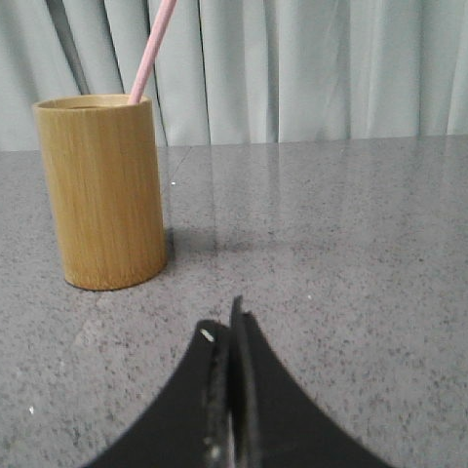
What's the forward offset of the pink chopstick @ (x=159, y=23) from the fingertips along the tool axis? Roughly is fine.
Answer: 230 millimeters
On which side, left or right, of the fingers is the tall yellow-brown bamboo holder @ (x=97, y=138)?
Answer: left
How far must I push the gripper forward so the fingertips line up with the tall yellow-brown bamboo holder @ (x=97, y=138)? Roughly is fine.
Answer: 211 millimeters
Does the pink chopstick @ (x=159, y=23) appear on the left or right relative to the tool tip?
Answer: left
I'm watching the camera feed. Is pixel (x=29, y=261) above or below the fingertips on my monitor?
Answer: above
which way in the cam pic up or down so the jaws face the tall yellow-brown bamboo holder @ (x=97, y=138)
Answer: up
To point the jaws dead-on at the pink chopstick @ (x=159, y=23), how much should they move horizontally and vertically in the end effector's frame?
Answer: 42 millimeters left, 81 millimeters up
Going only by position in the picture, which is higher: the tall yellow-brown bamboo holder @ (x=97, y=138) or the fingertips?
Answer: the tall yellow-brown bamboo holder @ (x=97, y=138)
